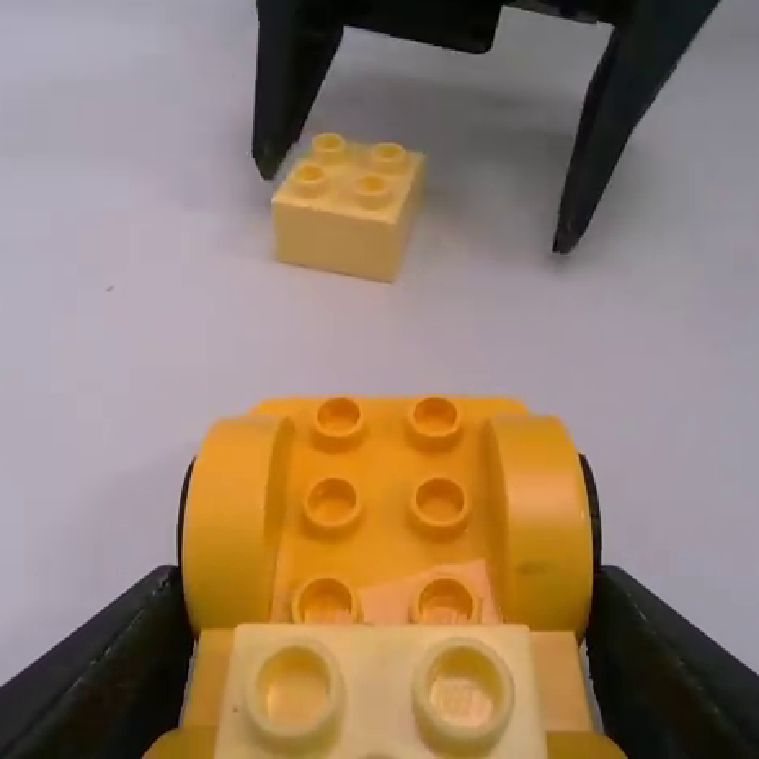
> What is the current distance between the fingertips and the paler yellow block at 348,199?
About 10.2cm straight-line.
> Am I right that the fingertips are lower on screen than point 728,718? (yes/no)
No.
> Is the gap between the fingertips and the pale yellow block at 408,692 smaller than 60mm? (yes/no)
Yes.
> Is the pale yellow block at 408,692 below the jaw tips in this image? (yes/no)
Yes.
